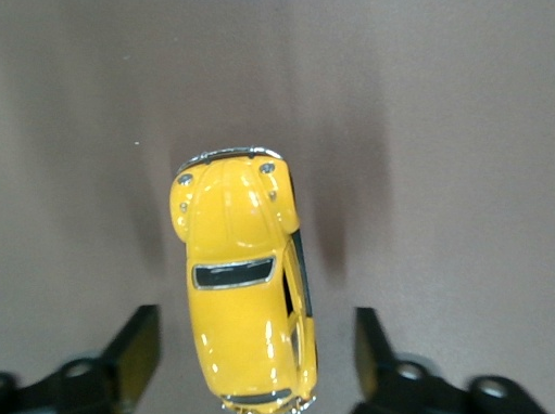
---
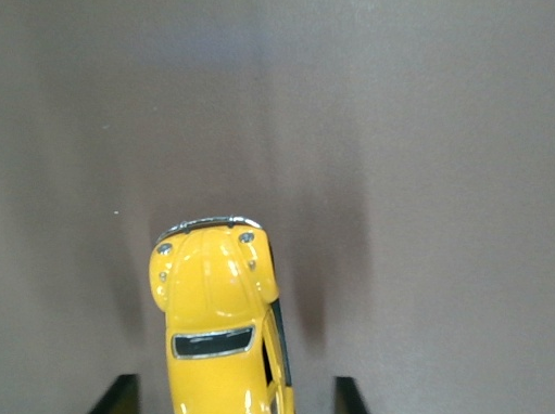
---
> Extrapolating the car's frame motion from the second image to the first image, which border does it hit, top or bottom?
top
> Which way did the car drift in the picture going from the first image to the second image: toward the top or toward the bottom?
toward the bottom
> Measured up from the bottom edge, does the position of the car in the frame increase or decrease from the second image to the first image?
increase
